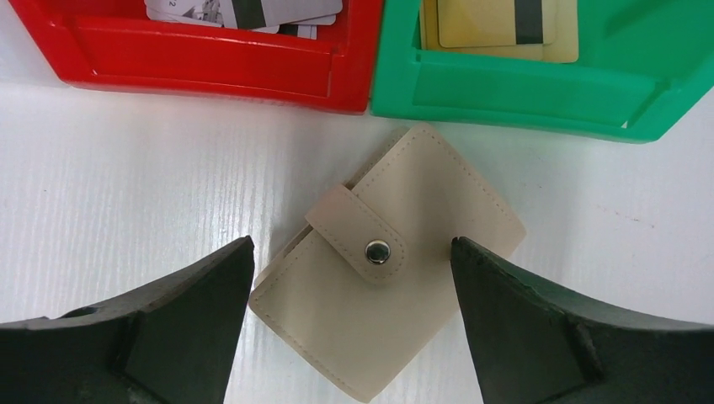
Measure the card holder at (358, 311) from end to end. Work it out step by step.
True span ≈ 10.7 cm
Endpoints: (298, 351), (471, 167)
Span in pixels = √((471 − 298)² + (351 − 167)²) = 253 px
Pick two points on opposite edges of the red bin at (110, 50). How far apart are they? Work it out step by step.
True span ≈ 12.0 cm
Endpoints: (45, 56), (375, 56)
Span in pixels = 375 − 45 = 330 px
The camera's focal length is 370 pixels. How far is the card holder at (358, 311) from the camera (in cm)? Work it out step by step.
Distance = focal length × true span ÷ span in pixels = 370 × 10.7 ÷ 253 = 15.6 cm
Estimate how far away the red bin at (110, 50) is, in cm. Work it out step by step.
Distance = focal length × true span ÷ span in pixels = 370 × 12.0 ÷ 330 = 13.5 cm
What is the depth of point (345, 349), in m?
0.155
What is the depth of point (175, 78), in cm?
13.9
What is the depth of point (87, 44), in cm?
12.8
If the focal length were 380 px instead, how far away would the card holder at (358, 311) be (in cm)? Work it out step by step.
Distance = focal length × true span ÷ span in pixels = 380 × 10.7 ÷ 253 = 16.1 cm
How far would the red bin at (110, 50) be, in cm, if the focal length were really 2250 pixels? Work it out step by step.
Distance = focal length × true span ÷ span in pixels = 2250 × 12.0 ÷ 330 = 81.8 cm
